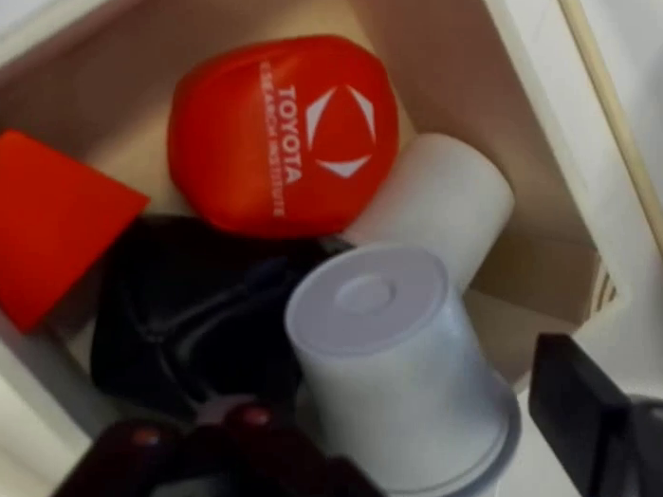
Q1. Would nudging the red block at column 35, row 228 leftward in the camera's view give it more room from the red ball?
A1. yes

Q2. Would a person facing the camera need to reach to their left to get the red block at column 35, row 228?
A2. no

